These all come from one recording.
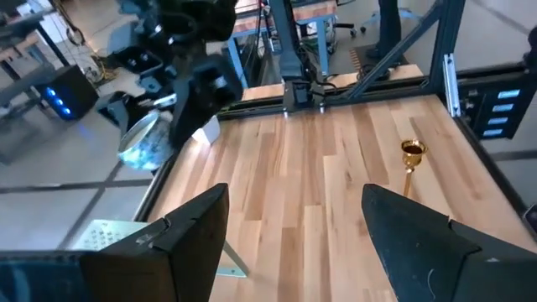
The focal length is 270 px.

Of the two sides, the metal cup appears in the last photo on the left.
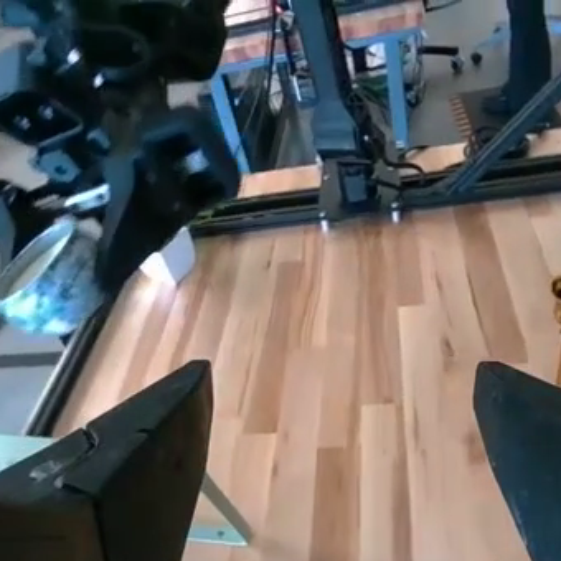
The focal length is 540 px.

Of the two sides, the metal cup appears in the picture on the left.
